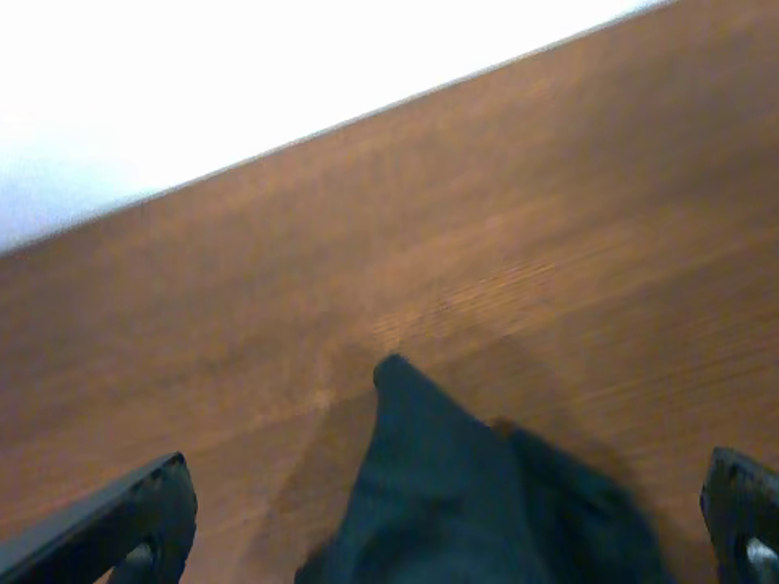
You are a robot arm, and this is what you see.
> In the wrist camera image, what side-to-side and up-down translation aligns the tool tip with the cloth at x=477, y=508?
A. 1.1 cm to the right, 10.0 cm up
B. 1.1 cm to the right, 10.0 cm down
B.
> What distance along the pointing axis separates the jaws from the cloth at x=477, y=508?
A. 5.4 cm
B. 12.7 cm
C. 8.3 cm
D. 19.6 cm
C.
